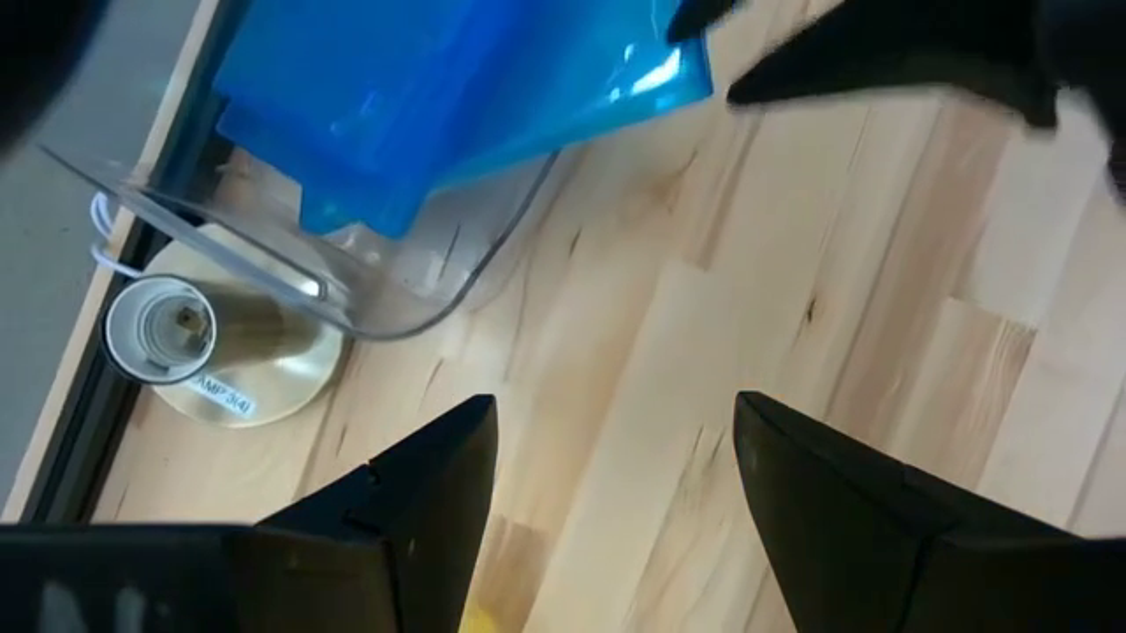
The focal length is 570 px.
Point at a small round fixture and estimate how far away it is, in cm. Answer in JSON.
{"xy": [185, 334], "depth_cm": 21.4}
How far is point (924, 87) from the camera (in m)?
0.141
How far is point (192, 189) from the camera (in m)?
0.287
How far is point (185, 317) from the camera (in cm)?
21.5
